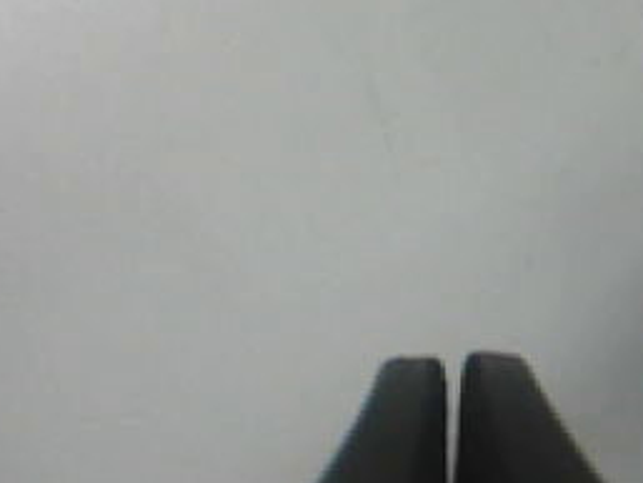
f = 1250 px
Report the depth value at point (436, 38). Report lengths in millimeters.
219 millimeters
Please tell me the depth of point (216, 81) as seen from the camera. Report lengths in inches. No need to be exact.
9 inches
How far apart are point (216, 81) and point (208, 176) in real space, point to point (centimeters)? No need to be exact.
2 centimeters
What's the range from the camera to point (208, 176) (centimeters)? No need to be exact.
23 centimeters
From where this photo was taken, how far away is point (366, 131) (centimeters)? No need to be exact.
23 centimeters
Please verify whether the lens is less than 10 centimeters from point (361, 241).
nope
